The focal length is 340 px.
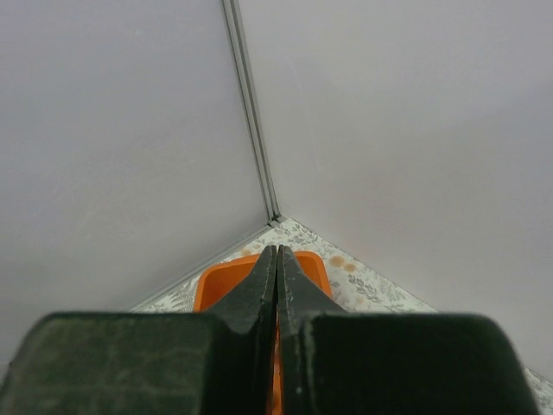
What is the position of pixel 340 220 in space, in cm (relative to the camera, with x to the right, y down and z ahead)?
(15.3, 2.4, 85.1)

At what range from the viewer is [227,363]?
40 mm

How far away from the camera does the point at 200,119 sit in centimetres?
83.4

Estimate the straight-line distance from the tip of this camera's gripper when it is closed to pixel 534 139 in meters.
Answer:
0.44

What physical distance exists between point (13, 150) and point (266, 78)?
0.54m

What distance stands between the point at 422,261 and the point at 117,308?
30.48 inches

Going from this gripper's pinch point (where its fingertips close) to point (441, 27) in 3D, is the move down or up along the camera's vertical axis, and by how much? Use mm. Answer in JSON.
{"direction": "up", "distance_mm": 263}

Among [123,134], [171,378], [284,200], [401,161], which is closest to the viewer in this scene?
[171,378]

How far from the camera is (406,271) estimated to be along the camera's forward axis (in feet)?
2.45

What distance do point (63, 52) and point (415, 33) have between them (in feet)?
1.99

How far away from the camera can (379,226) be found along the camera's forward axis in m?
0.74

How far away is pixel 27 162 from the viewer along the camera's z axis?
2.128 feet

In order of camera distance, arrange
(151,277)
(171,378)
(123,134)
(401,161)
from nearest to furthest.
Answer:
(171,378), (401,161), (123,134), (151,277)

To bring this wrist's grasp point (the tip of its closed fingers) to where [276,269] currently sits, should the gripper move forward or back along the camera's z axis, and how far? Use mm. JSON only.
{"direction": "back", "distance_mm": 38}

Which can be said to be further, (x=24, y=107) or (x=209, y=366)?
(x=24, y=107)

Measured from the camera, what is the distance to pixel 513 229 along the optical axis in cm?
50.3

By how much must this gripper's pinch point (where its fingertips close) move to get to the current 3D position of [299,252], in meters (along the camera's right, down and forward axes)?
(0.047, 0.077, 0.636)

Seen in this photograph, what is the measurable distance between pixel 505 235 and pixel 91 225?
2.694 feet

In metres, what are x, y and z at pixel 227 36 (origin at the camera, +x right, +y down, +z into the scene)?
(-0.122, -0.409, 0.789)

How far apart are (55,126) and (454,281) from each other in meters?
0.83

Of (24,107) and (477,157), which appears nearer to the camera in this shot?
(477,157)

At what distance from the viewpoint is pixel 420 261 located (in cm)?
69.6

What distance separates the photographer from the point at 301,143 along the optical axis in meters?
0.82

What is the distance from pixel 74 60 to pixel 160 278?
1.880 ft

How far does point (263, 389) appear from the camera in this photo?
0.208ft

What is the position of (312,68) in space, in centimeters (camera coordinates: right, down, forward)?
(6.4, -28.1, 66.6)

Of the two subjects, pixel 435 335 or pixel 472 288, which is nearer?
pixel 435 335
